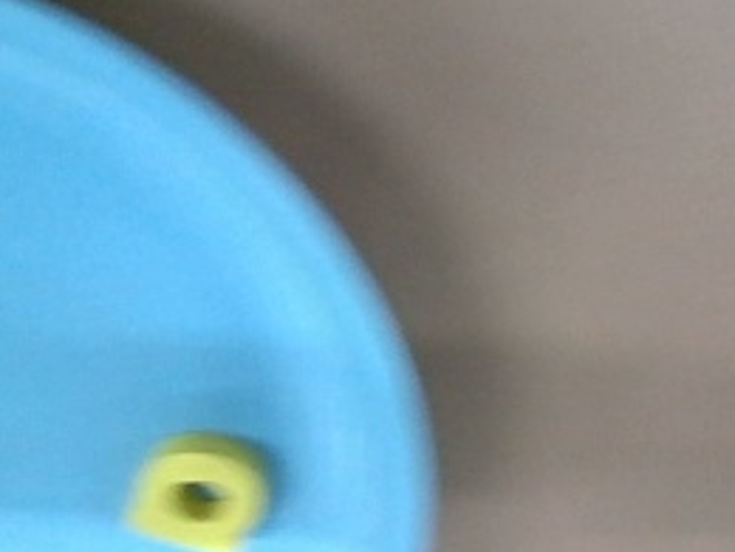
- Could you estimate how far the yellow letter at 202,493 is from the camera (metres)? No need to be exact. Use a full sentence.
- The yellow letter at 202,493 has a depth from the camera of 0.24 meters.
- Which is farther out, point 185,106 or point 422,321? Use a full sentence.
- Checking point 185,106 against point 422,321, the farther from the camera turns out to be point 422,321.
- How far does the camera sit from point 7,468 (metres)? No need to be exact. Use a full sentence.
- Measured from the camera, point 7,468 is 0.24 meters away.
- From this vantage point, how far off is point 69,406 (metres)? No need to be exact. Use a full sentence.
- Measured from the camera, point 69,406 is 0.23 meters away.
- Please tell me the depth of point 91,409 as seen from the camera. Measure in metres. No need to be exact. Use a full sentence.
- Point 91,409 lies at roughly 0.23 meters from the camera.
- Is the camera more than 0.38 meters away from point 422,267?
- Nope.
